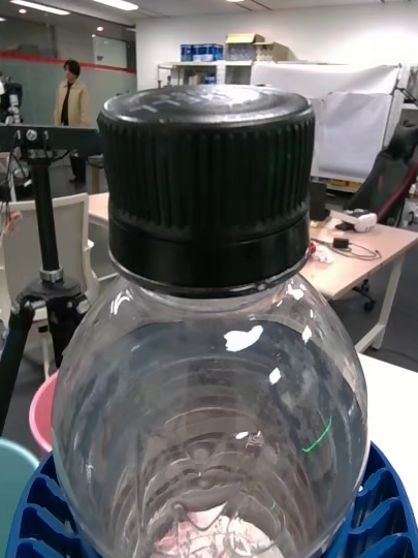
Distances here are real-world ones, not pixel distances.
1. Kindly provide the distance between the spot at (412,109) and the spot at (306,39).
Best guess: 196.2 centimeters.
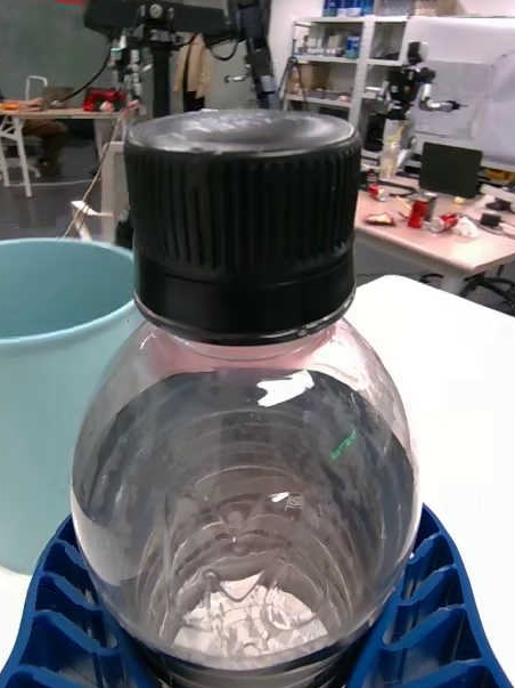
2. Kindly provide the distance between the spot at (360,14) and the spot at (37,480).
Best guess: 771.2 centimeters.
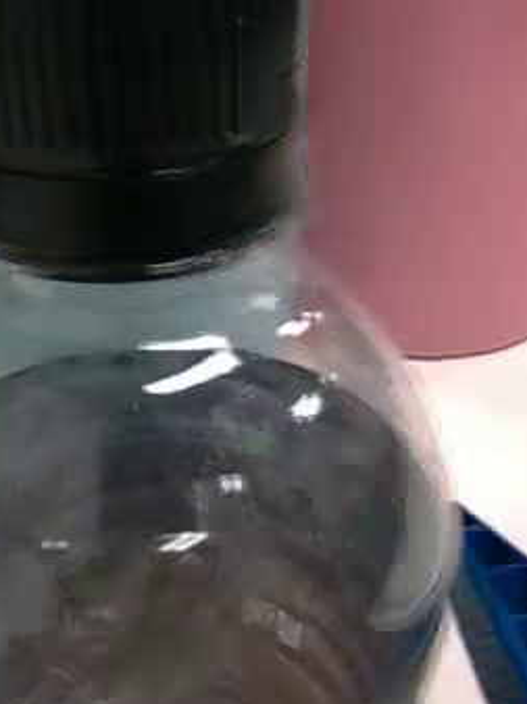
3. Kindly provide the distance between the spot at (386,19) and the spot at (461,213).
Best guess: 7.2 centimeters.
